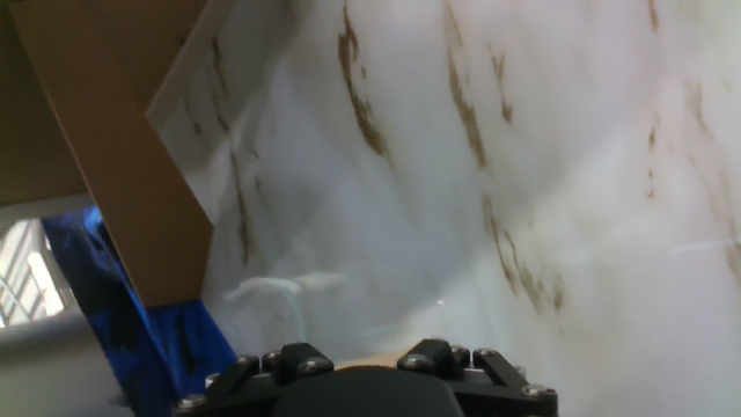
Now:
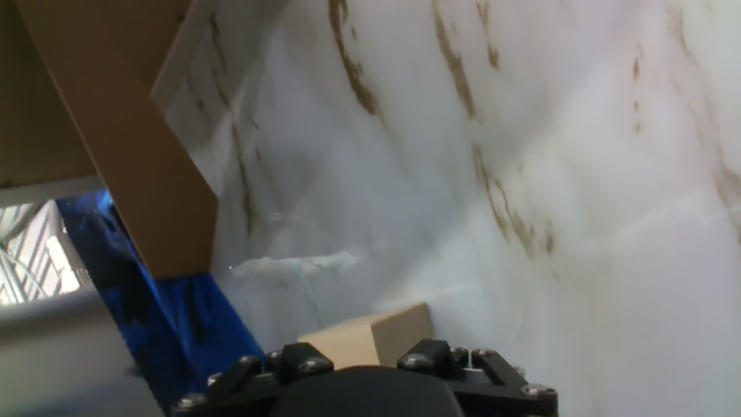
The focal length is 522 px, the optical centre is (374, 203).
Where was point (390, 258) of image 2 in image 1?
[393, 301]
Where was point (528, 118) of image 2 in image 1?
[540, 175]
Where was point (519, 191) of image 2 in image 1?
[528, 246]
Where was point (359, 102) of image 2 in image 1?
[366, 141]
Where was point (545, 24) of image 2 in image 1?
[561, 84]
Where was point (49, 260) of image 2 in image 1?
[29, 273]
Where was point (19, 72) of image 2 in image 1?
[14, 94]
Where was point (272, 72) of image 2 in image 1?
[276, 102]
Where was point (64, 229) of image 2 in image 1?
[48, 246]
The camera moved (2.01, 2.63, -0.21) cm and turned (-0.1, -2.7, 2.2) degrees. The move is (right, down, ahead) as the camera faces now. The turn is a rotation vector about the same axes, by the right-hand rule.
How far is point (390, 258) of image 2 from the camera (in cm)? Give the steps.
Same point in image 1: (393, 301)
Lens distortion: small
With the camera's turn undone = (393, 301) rotated by (0.1, 2.7, -2.2) degrees = (421, 299)
Parallax in y = 299 - 258 = 41 px
Pixels from centre = 299 - 203 = 96 px
Depth = (focal length * move down - pixels from centre * move ahead) / parallax = (522 * 2.63 - 96 * (-0.21)) / 41 = (1372.86 - (-20.16)) / 41 = 1393.02 / 41 = 34.0 cm
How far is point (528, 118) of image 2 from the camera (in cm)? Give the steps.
Same point in image 1: (540, 175)
Lens distortion: small
With the camera's turn undone = (540, 175) rotated by (0.1, 2.7, -2.2) degrees = (566, 167)
Parallax in y = 167 - 118 = 49 px
Pixels from centre = 167 - 203 = -36 px
Depth = (focal length * move down - pixels from centre * move ahead) / parallax = (522 * 2.63 - (-36) * (-0.21)) / 49 = (1372.86 - 7.56) / 49 = 1365.3 / 49 = 27.9 cm
